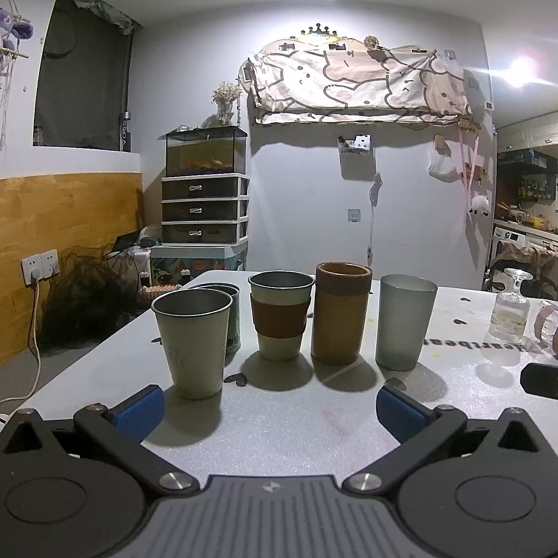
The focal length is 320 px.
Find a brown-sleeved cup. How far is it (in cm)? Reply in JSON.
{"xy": [281, 316], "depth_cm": 38.3}
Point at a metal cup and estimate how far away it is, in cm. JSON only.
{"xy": [192, 341], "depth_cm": 30.0}
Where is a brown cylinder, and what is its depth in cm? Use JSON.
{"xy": [341, 313], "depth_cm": 38.3}
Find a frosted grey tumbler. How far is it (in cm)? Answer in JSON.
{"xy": [403, 322], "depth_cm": 36.3}
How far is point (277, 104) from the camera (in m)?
1.136
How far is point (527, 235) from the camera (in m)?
2.095
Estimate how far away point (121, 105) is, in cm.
121.9
